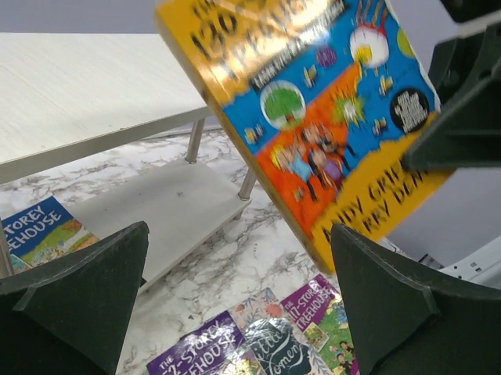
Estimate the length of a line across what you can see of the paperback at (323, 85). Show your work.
Physical span ≈ 13.4 cm
Edges: (235, 144), (404, 32)
Apparent span = √((404 − 235)² + (144 − 32)²) = 203 px
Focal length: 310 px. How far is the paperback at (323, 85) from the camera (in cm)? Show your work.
Depth = focal length × physical span ÷ apparent span = 310 × 13.4 ÷ 203 = 20.5 cm
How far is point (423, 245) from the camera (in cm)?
84.1
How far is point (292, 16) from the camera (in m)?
0.189
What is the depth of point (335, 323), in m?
0.549
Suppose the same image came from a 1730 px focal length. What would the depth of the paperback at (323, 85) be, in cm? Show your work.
Depth = focal length × physical span ÷ apparent span = 1730 × 13.4 ÷ 203 = 114.2 cm
